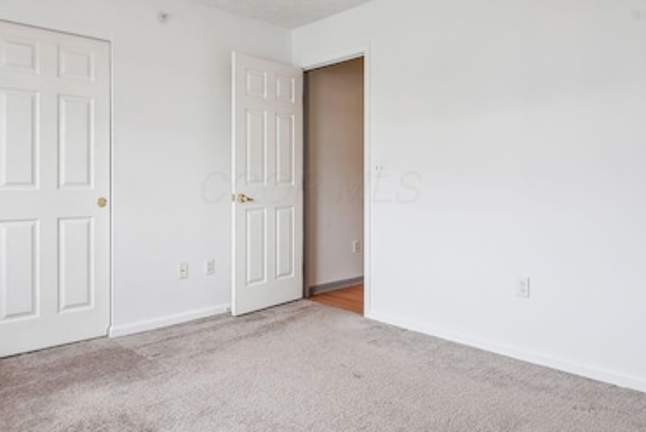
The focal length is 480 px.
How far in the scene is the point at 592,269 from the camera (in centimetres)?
271

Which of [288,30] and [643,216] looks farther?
[288,30]

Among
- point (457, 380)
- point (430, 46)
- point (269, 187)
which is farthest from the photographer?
point (269, 187)

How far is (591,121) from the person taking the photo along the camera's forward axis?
267 cm

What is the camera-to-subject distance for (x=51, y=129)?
9.92 ft

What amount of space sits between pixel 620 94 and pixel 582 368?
1525 millimetres

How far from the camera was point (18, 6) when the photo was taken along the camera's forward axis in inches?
111

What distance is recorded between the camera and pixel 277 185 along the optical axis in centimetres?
416

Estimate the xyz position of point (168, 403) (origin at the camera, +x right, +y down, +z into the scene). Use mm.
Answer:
(-766, 914, 2387)

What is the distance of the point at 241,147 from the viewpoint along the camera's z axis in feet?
12.6

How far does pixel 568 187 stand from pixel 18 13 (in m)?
3.47

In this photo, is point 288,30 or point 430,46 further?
point 288,30

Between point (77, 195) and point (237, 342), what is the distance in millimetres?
1467

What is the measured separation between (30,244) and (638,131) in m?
3.61

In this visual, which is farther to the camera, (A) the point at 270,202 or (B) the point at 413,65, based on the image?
(A) the point at 270,202

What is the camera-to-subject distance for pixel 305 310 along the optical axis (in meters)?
4.09

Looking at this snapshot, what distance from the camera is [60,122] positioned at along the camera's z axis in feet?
10.0

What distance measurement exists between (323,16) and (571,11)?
2.04 metres

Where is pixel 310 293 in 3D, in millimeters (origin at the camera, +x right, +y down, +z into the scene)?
(-125, 737, 4661)

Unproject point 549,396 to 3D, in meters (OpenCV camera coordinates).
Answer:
(1.15, 0.91, 2.52)

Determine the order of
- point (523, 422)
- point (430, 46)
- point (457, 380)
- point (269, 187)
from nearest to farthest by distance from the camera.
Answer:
1. point (523, 422)
2. point (457, 380)
3. point (430, 46)
4. point (269, 187)

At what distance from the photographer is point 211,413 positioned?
229cm

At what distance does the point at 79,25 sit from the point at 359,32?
2091mm
